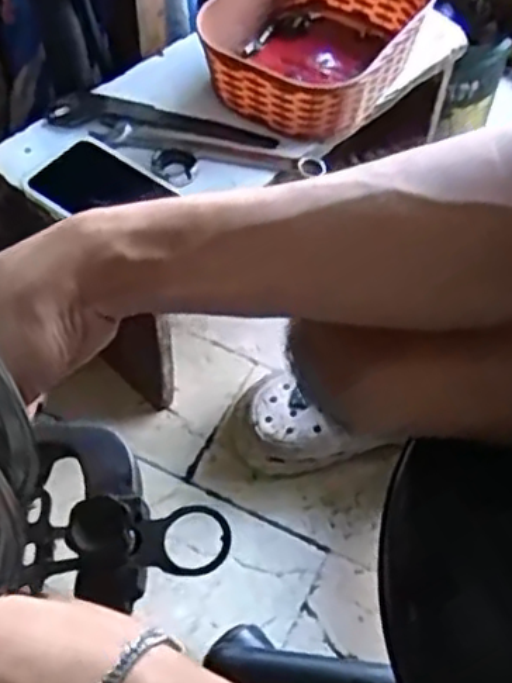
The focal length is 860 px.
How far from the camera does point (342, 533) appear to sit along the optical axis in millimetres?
801

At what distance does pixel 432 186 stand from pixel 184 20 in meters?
0.601

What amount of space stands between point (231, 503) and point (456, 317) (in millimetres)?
487

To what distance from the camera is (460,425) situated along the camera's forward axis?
0.413 m

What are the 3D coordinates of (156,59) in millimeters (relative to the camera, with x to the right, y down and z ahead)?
(-93, -263, 803)

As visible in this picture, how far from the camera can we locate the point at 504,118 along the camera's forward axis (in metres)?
1.144

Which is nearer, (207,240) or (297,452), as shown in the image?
(207,240)

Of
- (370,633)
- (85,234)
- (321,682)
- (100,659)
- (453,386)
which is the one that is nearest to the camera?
(100,659)

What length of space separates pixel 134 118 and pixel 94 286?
0.442 metres

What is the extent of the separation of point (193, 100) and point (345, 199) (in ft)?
1.486

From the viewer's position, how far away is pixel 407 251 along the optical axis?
0.354 metres

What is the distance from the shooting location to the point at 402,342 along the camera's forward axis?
0.394 m

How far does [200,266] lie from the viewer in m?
0.361

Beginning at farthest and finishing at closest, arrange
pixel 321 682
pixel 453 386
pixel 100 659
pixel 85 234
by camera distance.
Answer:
pixel 321 682 → pixel 453 386 → pixel 85 234 → pixel 100 659

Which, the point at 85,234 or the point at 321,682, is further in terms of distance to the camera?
the point at 321,682

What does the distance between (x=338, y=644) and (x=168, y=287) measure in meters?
0.492

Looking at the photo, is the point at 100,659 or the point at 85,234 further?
the point at 85,234

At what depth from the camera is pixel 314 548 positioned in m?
0.793

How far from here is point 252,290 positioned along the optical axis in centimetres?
36.6

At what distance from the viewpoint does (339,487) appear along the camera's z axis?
832 millimetres

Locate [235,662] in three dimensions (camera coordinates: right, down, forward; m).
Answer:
(-0.015, 0.244, 0.654)

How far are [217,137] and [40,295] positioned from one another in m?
0.441

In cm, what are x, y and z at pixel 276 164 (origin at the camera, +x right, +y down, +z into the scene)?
(1.7, -15.1, 73.2)
